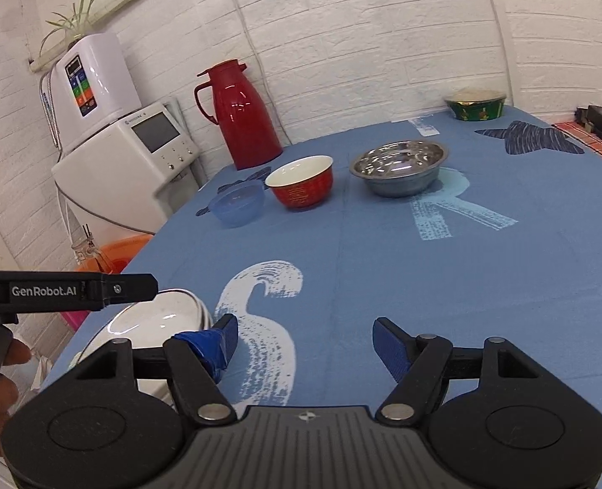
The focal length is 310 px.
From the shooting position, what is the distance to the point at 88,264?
764mm

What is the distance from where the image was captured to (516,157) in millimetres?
405

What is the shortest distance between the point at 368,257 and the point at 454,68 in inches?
26.70

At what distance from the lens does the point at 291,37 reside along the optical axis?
0.707 meters

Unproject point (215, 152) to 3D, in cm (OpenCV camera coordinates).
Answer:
(-27.4, -29.2, 94.0)

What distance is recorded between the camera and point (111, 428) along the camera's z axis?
46mm

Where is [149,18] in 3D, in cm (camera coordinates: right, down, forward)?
(-47.8, -70.1, 69.8)

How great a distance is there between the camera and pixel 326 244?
38.0cm

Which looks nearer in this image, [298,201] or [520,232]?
[520,232]

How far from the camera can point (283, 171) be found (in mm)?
514

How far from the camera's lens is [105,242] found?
917 millimetres

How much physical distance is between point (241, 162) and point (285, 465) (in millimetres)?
831

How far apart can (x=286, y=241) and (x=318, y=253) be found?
0.211 feet

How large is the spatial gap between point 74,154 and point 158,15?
1.619 feet

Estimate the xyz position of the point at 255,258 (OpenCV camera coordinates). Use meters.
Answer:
(-0.060, 0.018, 0.410)

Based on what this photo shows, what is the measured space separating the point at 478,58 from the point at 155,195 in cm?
96.0

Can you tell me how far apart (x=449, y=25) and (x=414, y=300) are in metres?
0.765

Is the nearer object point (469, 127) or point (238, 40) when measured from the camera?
point (469, 127)

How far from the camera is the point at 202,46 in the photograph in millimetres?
748

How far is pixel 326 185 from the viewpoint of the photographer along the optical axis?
45.9 cm

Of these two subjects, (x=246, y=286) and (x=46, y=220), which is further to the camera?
(x=46, y=220)

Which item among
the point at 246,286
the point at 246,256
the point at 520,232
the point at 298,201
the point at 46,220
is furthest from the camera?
the point at 46,220

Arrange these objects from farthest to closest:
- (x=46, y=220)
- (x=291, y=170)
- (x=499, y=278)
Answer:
(x=46, y=220), (x=291, y=170), (x=499, y=278)
